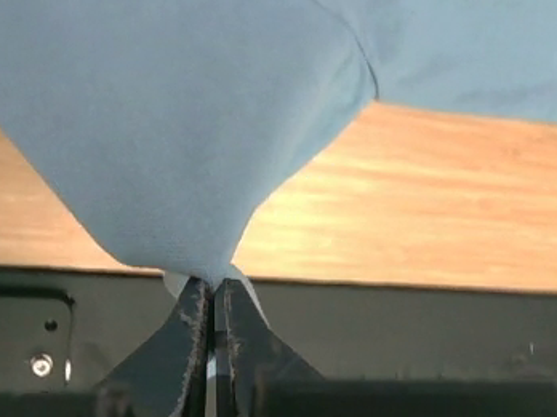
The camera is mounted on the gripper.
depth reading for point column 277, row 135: 31 centimetres
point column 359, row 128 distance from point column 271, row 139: 6 centimetres
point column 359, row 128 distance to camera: 34 centimetres
